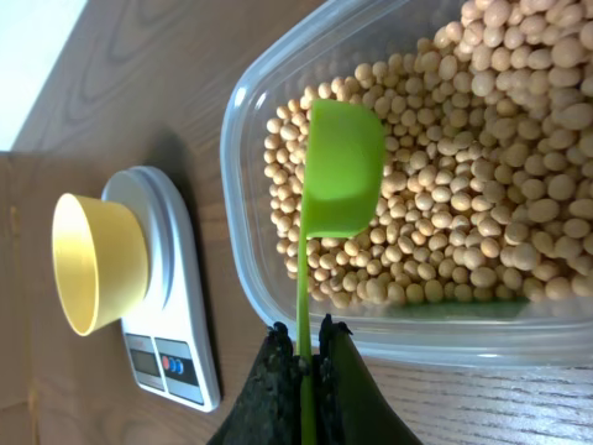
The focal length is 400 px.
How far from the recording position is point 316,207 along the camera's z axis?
0.388 ft

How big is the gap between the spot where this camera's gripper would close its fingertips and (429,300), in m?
0.064

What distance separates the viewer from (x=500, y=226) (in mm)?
125

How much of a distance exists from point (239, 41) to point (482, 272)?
242mm

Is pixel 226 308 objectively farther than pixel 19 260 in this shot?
No

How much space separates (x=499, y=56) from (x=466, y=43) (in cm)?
1.2

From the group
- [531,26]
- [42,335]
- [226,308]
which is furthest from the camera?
[42,335]

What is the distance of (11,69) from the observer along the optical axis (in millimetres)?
645

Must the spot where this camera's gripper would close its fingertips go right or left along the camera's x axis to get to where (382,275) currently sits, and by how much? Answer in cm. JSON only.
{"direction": "right", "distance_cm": 3.3}

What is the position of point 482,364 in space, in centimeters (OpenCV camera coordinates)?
(4.9, 3.7, 10.5)

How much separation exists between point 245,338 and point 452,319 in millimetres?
215

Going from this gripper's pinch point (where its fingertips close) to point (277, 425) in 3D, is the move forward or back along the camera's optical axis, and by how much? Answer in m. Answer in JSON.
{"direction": "back", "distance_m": 0.035}

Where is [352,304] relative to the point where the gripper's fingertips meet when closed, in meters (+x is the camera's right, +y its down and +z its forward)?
(0.022, -0.002, 0.062)

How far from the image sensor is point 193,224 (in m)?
0.350

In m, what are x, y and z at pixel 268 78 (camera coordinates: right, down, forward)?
(-0.011, -0.058, 0.162)

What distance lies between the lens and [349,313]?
0.155 m

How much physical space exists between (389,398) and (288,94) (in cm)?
16.5

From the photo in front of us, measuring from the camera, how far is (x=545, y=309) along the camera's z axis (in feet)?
0.349

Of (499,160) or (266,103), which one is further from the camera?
(266,103)

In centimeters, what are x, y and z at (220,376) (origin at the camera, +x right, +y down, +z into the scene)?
(-6.4, 12.9, 33.6)

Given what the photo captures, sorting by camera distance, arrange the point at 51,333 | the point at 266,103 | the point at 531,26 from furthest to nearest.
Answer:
the point at 51,333 > the point at 266,103 > the point at 531,26

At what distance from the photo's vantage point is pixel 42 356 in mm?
847

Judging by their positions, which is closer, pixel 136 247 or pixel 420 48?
pixel 420 48

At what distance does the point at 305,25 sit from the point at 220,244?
0.212 m

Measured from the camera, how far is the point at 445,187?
0.140m

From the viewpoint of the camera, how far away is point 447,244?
5.48 inches

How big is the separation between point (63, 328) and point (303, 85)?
2.360 ft
